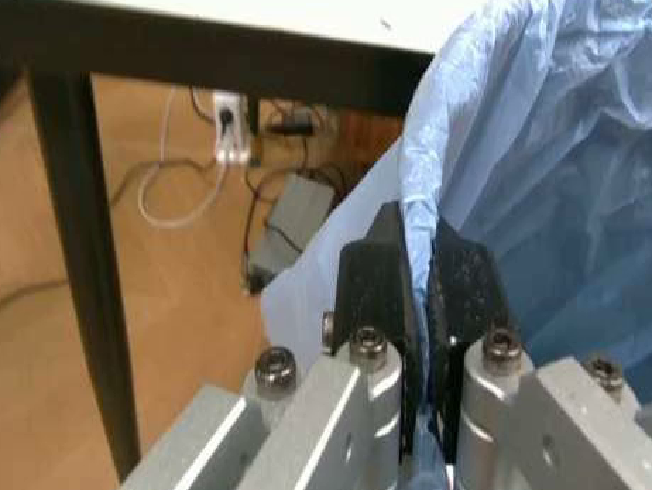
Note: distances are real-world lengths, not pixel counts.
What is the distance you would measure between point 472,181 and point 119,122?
1363 mm

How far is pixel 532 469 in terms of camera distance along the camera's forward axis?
0.240 feet

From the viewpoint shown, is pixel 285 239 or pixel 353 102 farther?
pixel 285 239

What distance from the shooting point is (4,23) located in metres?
0.268

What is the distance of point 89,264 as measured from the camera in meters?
0.434

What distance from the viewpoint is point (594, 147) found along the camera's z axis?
0.564ft

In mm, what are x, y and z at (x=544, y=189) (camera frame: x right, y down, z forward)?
(92, -17, 184)

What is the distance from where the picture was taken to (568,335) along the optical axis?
0.226 meters

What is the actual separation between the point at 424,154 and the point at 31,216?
1273 millimetres

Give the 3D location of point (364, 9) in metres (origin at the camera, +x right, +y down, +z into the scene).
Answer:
(0.022, -0.097, 0.247)

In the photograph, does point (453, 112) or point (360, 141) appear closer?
point (453, 112)

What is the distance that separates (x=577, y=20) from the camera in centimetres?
14.0

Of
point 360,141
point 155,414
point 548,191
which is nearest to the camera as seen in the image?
point 548,191

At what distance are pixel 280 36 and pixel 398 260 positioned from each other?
6.61 inches

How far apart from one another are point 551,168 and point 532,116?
2.8 cm

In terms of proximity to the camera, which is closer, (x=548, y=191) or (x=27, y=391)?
(x=548, y=191)

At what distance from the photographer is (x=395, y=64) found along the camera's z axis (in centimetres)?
23.8

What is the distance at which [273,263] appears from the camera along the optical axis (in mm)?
1031

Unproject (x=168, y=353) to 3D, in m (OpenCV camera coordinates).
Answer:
(-0.319, 0.167, 0.969)

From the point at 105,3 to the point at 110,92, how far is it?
1.299 meters

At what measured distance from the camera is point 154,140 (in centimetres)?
130.8

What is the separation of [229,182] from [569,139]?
1115 millimetres

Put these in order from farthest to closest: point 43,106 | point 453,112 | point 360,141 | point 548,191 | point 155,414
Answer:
1. point 360,141
2. point 155,414
3. point 43,106
4. point 548,191
5. point 453,112
